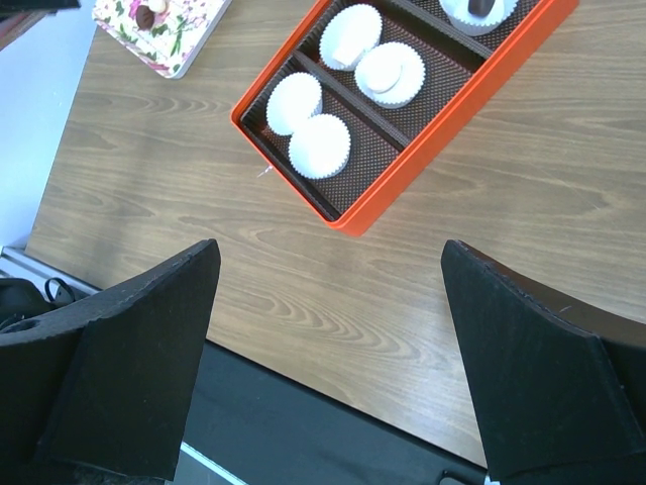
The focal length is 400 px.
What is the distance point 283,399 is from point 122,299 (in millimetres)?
374

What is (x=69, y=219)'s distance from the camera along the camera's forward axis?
2.153 feet

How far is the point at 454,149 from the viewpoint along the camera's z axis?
1.294ft

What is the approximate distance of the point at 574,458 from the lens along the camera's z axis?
0.073 meters

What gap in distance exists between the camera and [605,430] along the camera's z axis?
0.209ft

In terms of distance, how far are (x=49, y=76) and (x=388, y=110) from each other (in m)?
0.659

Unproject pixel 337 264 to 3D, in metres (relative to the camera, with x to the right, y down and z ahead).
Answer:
(0.011, 0.020, 0.430)

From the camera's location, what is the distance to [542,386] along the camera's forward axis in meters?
0.081

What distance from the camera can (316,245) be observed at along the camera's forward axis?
445 millimetres

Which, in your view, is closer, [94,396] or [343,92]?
[94,396]

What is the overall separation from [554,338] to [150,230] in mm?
575

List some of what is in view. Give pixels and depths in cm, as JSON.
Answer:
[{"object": "orange divided box", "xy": [454, 115], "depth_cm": 36.0}]

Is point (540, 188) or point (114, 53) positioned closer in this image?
point (540, 188)

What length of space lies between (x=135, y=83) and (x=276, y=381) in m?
0.524

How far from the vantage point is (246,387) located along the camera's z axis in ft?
1.484

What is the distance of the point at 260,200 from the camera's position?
1.602 ft

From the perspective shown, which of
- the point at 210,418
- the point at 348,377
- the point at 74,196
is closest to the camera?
the point at 348,377

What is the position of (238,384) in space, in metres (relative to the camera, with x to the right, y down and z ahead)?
(-0.103, 0.161, 0.458)
